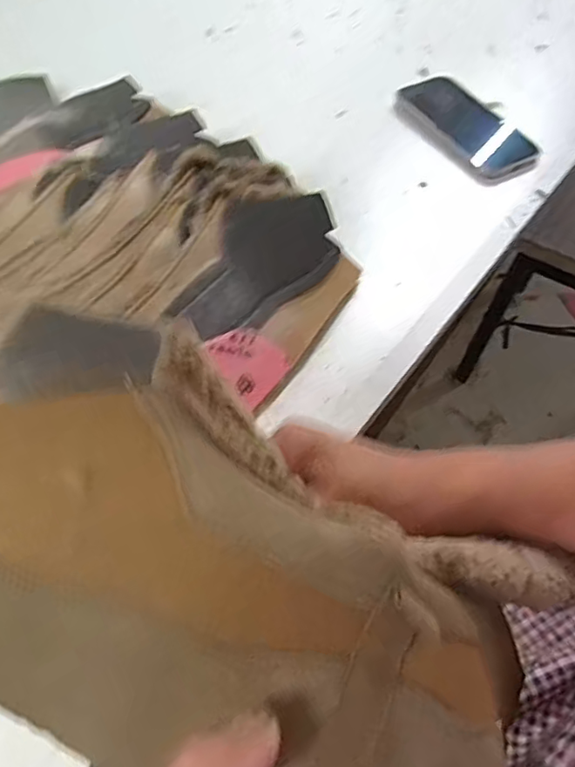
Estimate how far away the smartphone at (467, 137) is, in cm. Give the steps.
Edges: (409, 84), (521, 173)
Physical span across the line of sight: about 14.7 cm
Span in the image = sqrt((521 - 409)^2 + (173 - 84)^2) = 143 px
Focal length: about 570 px
Depth = focal length * physical span / span in the image = 570 * 14.7 / 143 = 58.6 cm
